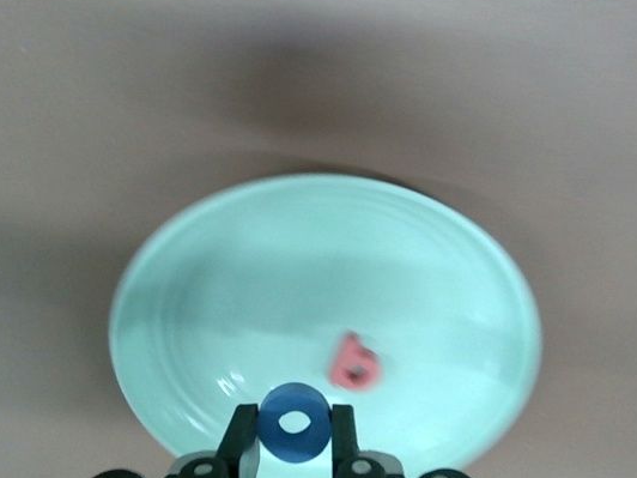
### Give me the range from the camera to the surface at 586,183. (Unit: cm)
20.1cm

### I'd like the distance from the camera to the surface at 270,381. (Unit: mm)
244mm

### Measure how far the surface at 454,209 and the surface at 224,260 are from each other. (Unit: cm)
10.6cm

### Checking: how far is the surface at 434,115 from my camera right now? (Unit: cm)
18.8cm

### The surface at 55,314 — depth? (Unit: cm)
23.4cm

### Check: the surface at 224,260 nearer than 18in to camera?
Yep

